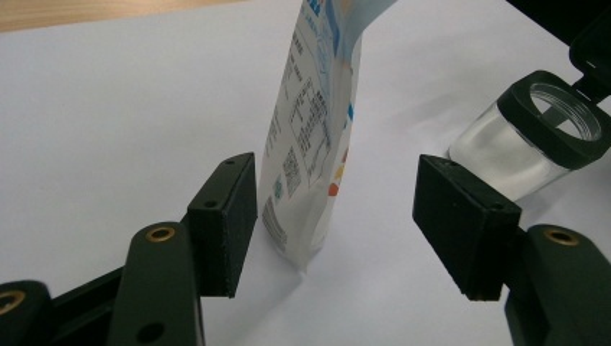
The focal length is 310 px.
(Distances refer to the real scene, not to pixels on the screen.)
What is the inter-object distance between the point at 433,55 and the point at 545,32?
28.3 centimetres

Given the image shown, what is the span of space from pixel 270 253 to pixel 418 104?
0.719ft

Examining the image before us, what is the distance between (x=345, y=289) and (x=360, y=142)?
4.96 inches

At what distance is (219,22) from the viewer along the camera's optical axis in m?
0.315

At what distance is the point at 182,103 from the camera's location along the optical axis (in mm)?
246

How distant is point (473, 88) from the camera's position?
0.360 metres

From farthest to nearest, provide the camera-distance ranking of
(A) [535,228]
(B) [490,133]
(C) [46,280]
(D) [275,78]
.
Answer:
(D) [275,78] > (B) [490,133] > (C) [46,280] > (A) [535,228]

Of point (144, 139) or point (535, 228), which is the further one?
point (144, 139)

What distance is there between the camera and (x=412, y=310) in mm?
199

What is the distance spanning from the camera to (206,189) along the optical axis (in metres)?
0.083

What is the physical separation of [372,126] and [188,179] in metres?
0.165

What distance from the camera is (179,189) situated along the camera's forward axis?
20.6 cm

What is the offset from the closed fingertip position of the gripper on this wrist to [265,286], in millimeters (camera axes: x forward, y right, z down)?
(74, -33, 65)

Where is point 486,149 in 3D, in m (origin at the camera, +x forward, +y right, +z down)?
(0.247, 0.143, -0.019)

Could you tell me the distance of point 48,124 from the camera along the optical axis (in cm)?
20.8

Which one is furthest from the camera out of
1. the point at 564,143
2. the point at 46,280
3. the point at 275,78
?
the point at 275,78

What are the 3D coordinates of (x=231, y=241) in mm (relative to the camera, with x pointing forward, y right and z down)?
(78, -19, 17)

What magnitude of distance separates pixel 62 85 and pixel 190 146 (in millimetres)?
106

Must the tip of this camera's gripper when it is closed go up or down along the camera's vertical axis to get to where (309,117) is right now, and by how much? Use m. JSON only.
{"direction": "up", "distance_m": 0.026}

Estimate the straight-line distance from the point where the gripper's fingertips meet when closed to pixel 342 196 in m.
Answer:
0.125

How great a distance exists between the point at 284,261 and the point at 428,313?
0.099 m

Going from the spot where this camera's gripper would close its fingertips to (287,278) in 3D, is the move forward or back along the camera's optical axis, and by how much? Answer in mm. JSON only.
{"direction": "forward", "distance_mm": 79}

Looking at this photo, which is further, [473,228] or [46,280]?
[46,280]

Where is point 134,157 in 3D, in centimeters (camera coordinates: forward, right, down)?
(21.1, -11.6, -1.0)

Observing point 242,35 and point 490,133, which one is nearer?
point 490,133

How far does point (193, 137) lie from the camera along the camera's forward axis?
231 mm

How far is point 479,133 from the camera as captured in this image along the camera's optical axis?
9.85 inches
